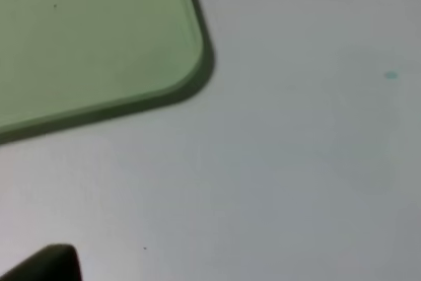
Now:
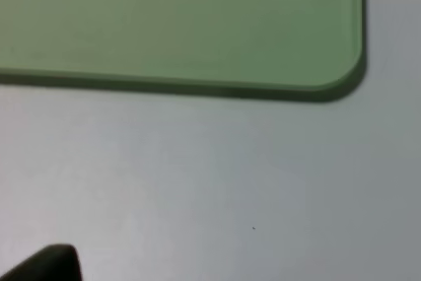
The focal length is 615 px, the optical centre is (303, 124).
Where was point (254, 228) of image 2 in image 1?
[145, 249]
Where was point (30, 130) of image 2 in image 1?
out of view
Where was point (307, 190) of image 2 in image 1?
[189, 192]
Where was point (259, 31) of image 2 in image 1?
[93, 49]
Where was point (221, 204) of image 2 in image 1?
[104, 236]
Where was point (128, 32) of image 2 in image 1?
out of view
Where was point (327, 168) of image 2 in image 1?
[202, 165]
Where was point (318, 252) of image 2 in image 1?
[216, 249]
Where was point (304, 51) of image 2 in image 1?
[146, 55]
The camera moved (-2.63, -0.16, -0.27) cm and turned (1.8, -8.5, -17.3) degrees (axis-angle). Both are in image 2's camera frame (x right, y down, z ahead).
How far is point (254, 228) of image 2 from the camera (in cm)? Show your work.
Same point in image 1: (145, 249)
Lens distortion: small
With the camera's turn undone = (145, 249) rotated by (-1.8, 8.5, 17.3) degrees = (206, 227)
Parallax in x = 206 - 254 = -48 px
Pixels from centre = 206 - 303 = -97 px
Depth = (focal length * move right - pixels from centre * move ahead) / parallax = (615 * (-2.63) - (-97) * (-0.27)) / (-48) = (-1617.45 - 26.19) / (-48) = -1643.64 / (-48) = 34.2 cm
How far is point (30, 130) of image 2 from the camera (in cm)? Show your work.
Same point in image 1: out of view, so can't triangulate
Depth: about 37.4 cm
